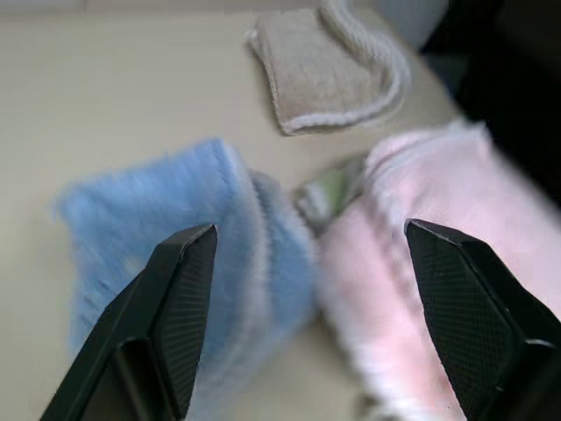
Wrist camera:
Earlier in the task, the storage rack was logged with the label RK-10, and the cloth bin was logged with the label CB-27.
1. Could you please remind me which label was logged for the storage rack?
The storage rack was logged with the label RK-10.
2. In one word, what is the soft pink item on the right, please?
Towel
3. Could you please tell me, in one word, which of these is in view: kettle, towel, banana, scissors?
Towel
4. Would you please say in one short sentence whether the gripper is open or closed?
The gripper is open.
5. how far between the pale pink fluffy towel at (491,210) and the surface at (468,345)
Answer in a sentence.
The distance separating the pale pink fluffy towel at (491,210) and the surface at (468,345) is roughly 11.9 centimeters.
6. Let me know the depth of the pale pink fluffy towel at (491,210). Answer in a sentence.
The distance from the camera to the pale pink fluffy towel at (491,210) is 16.8 centimeters.
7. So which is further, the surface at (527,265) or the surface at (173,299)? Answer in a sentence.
Between the surface at (527,265) and the surface at (173,299), the object deeper in the scene is the surface at (527,265).
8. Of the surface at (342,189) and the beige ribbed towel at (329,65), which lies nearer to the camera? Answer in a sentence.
Comparing the surface at (342,189) with the beige ribbed towel at (329,65), the nearer to the camera is the surface at (342,189).
